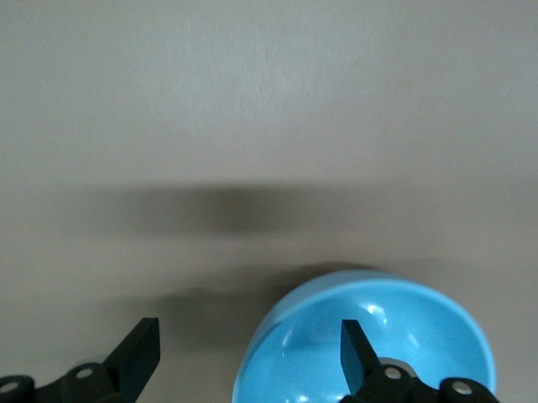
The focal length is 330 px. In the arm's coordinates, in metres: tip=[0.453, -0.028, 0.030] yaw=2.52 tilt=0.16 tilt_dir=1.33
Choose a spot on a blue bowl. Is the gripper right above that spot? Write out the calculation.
Blue bowl: pixel (414, 325)
Spot straight below the gripper: (251, 287)
Error right in the picture ~ 0.097 m
Error up in the picture ~ -0.019 m
Picture right, in the arm's axes = (cos(yaw), sin(yaw)) = (cos(2.52), sin(2.52)) = (-0.813, 0.582)
Picture up, in the arm's axes = (-sin(yaw), cos(yaw)) = (-0.582, -0.813)
Move = error right * picture right + error up * picture up = 0.097 * (-0.813, 0.582) + (-0.019) * (-0.582, -0.813) = (-0.068, 0.072) m
New position = tip + move = (0.453, -0.028) + (-0.068, 0.072) = (0.385, 0.044) m
Distance to move = sqrt((-0.068)**2 + 0.072**2) = 0.099 m
Lined up (within 0.02 m)? 0.099 >= 0.02, so no
